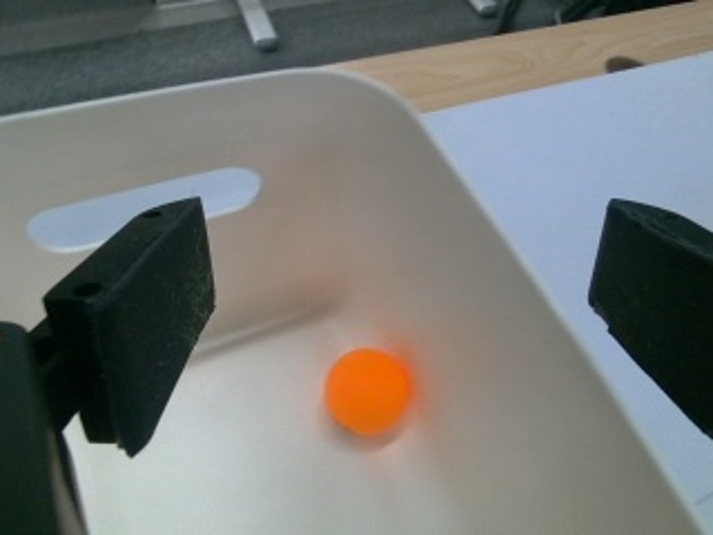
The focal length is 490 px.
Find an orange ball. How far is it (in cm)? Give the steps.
Location: (368, 391)
Endpoints: (349, 428), (387, 352)
Size in pixels = √((387 − 349)² + (428 − 352)²) = 85 px
Real size ≈ 4.0 cm
Depth = focal length × real size / size in pixels = 490 × 4.0 / 85 = 23.1 cm
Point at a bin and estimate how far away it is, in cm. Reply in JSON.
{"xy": [522, 335], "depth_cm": 13.9}
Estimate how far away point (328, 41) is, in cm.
154.1
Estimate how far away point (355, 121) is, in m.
0.169
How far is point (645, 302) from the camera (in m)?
0.085
